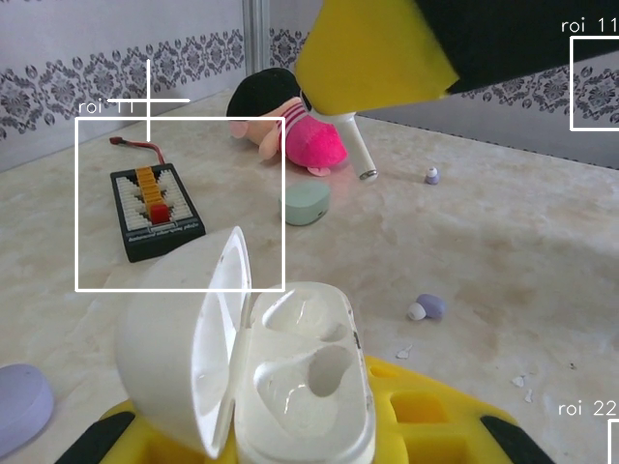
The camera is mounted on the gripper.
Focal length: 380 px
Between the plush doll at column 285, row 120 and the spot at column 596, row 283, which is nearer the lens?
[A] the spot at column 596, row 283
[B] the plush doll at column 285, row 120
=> A
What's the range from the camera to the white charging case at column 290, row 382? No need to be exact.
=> 6 cm
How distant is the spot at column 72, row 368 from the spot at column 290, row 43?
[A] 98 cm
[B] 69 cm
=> B
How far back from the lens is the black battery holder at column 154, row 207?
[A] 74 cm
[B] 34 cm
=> B
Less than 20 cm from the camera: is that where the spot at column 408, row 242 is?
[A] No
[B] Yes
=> A
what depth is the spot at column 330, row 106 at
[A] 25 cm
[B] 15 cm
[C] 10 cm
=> C
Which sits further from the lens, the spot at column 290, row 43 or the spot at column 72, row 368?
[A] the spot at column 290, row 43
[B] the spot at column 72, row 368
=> A
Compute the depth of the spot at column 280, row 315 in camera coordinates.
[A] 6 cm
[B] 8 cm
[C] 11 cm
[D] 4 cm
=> B
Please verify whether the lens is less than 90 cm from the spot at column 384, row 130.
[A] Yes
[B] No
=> A
